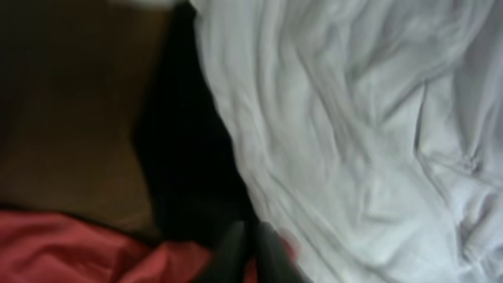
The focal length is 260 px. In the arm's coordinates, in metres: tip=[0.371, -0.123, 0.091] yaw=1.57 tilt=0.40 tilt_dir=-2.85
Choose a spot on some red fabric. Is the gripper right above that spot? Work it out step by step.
Red fabric: pixel (56, 248)
Going straight down, the gripper lands at: (262, 189)
Offset right in the image ≈ -0.182 m
Offset up in the image ≈ -0.066 m
Image right, in the arm's axes = (cos(yaw), sin(yaw)) = (cos(1.57), sin(1.57)) = (0.001, 1.000)
Image up, in the arm's axes = (-sin(yaw), cos(yaw)) = (-1.000, 0.001)
Move = offset right × image right + offset up × image up = -0.182 × (0.001, 1.000) + (-0.066) × (-1.000, 0.001) = (0.066, -0.182) m
Goal = tip + move = (0.371, -0.123) + (0.066, -0.182) = (0.437, -0.305) m
Length of the move = √(0.066² + (-0.182)²) = 0.194 m
Lined up (within 0.02 m)? 0.194 ≥ 0.02, so no
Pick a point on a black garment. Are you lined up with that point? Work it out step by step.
Black garment: pixel (182, 140)
Going straight down, the gripper lands at: (262, 189)
Offset right in the image ≈ -0.060 m
Offset up in the image ≈ 0.030 m
Image right, in the arm's axes = (cos(yaw), sin(yaw)) = (cos(1.57), sin(1.57)) = (0.001, 1.000)
Image up, in the arm's axes = (-sin(yaw), cos(yaw)) = (-1.000, 0.001)
Move = offset right × image right + offset up × image up = -0.060 × (0.001, 1.000) + 0.030 × (-1.000, 0.001) = (-0.030, -0.060) m
Goal = tip + move = (0.371, -0.123) + (-0.030, -0.060) = (0.341, -0.183) m
Length of the move = √((-0.030)² + (-0.060)²) = 0.067 m
Lined up (within 0.02 m)? 0.067 ≥ 0.02, so no
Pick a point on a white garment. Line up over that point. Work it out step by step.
White garment: pixel (355, 82)
Going straight down, the gripper lands at: (262, 189)
Offset right in the image ≈ 0.054 m
Offset up in the image ≈ 0.066 m
Image right, in the arm's axes = (cos(yaw), sin(yaw)) = (cos(1.57), sin(1.57)) = (0.001, 1.000)
Image up, in the arm's axes = (-sin(yaw), cos(yaw)) = (-1.000, 0.001)
Move = offset right × image right + offset up × image up = 0.054 × (0.001, 1.000) + 0.066 × (-1.000, 0.001) = (-0.066, 0.054) m
Goal = tip + move = (0.371, -0.123) + (-0.066, 0.054) = (0.305, -0.069) m
Length of the move = √((-0.066)² + 0.054²) = 0.085 m
Lined up before the move (within 0.02 m)? 0.085 ≥ 0.02, so no
